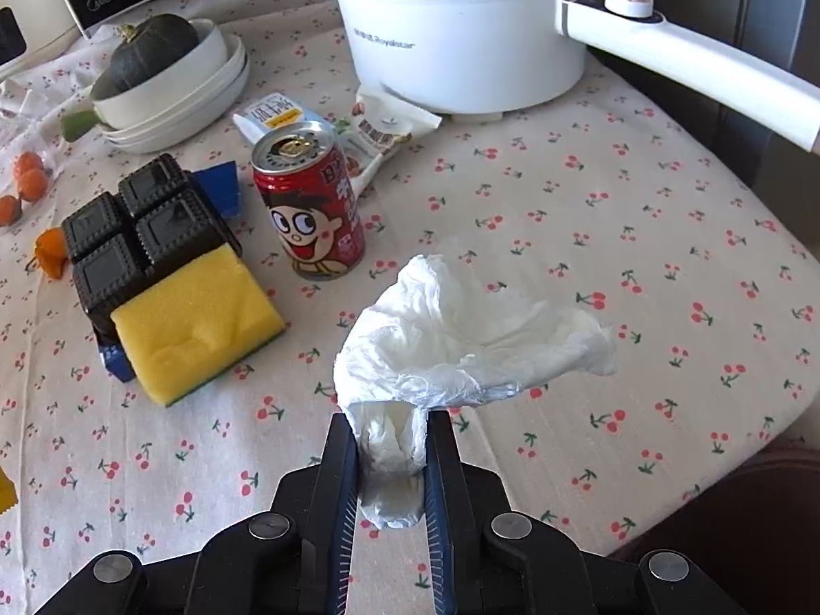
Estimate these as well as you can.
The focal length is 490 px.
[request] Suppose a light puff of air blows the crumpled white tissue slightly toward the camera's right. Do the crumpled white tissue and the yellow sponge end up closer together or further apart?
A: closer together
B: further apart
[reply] B
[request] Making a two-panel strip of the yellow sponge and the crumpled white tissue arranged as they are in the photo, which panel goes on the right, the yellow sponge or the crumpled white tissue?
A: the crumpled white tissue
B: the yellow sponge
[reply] A
